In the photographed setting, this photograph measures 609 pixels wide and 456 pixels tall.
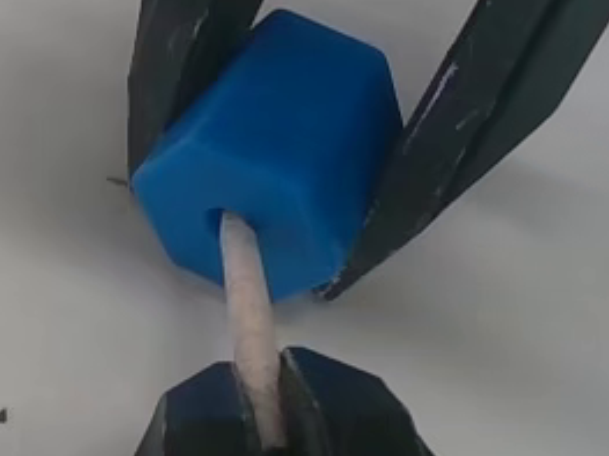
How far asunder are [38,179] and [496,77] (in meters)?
0.071

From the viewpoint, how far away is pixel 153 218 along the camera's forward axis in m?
0.129

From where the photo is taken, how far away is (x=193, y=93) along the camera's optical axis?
5.15 inches

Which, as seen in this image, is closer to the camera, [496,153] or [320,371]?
[320,371]

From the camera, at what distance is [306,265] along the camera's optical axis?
0.409 ft

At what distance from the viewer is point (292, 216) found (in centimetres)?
12.0

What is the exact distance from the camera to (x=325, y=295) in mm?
137

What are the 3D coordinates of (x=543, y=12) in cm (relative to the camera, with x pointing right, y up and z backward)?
(3.0, 2.7, -12.3)

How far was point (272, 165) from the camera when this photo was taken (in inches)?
4.64

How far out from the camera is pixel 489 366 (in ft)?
0.492

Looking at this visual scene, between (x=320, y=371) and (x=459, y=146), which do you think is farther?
(x=459, y=146)

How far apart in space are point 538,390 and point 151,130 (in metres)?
0.074

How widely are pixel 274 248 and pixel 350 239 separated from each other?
11 millimetres

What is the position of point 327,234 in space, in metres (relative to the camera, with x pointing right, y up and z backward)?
(0.003, -0.001, -0.122)

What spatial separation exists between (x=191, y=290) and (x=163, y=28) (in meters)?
0.039

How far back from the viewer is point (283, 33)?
5.33 inches

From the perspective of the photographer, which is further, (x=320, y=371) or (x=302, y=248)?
(x=302, y=248)

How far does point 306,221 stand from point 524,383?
0.053 meters

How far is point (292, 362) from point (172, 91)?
0.052 meters

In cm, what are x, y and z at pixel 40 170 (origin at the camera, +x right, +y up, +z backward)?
(-4.3, 0.9, -14.5)

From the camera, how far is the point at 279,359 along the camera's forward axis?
0.096m
